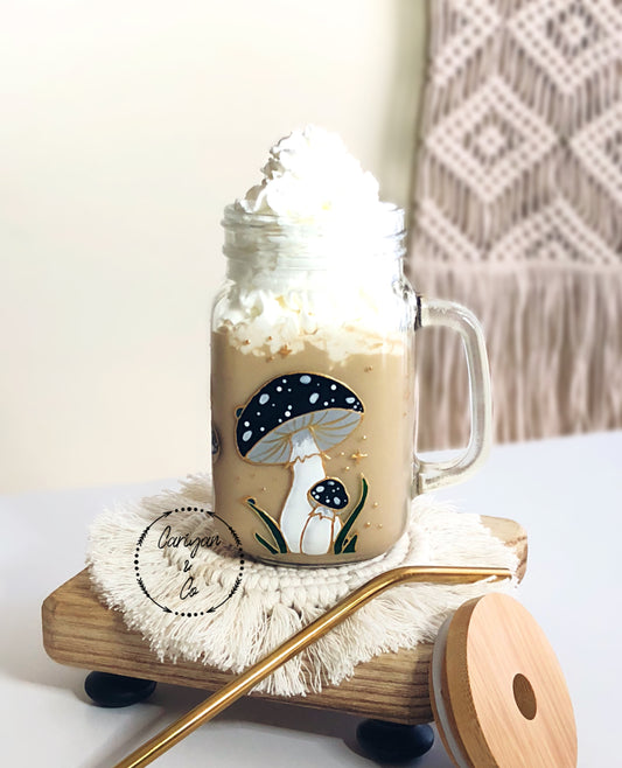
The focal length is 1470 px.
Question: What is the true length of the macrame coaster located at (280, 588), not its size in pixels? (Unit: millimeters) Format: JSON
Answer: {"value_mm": 149}

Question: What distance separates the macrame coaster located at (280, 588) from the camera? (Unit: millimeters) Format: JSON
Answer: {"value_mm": 535}

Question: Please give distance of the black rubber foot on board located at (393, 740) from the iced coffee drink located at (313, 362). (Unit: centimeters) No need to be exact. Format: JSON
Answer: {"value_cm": 14}

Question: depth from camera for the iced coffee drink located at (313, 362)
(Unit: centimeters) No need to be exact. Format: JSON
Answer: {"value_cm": 53}

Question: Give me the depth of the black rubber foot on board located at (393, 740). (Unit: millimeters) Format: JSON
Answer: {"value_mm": 500}

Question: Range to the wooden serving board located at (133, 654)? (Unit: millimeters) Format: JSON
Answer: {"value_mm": 530}

